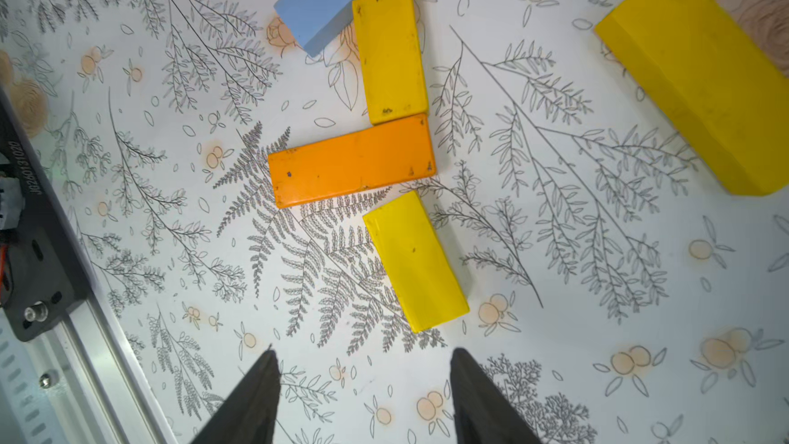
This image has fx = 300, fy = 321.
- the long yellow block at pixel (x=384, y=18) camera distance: 148 millimetres
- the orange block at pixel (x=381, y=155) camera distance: 151 millimetres
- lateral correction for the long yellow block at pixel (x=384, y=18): Right
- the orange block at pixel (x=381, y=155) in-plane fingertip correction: Right 9 millimetres / up 36 millimetres
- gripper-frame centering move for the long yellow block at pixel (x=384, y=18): Right 11 millimetres / up 93 millimetres
